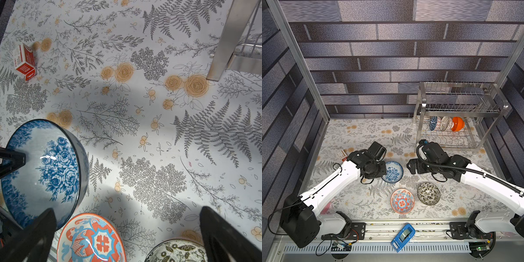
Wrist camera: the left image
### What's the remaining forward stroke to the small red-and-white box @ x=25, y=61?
35.2 cm

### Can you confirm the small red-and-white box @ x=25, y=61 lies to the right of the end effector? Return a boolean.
false

